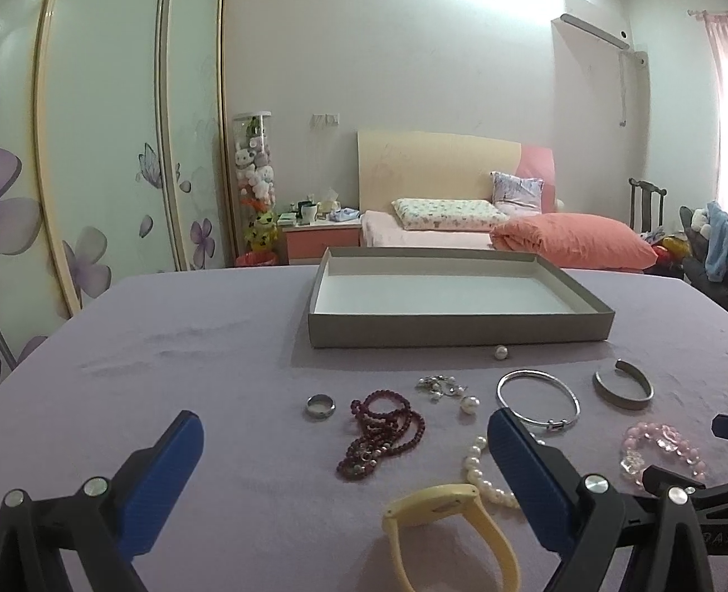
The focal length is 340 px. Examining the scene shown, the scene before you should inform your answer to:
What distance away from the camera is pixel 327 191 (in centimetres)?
223.9

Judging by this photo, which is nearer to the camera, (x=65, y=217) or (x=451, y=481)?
(x=451, y=481)

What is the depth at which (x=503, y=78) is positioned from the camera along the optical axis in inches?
77.46

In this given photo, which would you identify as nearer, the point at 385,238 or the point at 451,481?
the point at 451,481

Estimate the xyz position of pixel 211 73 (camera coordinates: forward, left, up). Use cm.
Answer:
(165.8, 92.7, 141.9)

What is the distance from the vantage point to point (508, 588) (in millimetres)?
105

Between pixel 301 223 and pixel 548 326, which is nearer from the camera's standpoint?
pixel 548 326

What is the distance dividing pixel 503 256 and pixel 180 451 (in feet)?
1.631

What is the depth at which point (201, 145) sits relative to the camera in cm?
163.6

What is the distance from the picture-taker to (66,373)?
0.251 metres

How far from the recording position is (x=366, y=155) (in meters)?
2.102

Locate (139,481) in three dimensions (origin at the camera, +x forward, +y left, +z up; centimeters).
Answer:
(6.0, 5.4, -4.4)

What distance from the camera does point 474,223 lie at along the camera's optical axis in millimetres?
1861

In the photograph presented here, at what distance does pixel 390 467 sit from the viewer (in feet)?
0.620

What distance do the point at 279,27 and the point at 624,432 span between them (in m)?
2.582

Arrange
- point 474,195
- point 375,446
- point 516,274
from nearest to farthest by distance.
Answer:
point 375,446, point 516,274, point 474,195

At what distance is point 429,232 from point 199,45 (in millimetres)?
1749

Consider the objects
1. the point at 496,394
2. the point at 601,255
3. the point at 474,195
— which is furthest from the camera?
the point at 474,195

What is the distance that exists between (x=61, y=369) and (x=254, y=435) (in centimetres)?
25.7

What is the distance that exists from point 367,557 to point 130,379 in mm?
256

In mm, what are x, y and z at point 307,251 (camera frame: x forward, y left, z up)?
(2030, 339, 268)

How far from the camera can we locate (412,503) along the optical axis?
13.0 cm

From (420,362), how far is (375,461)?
122 millimetres
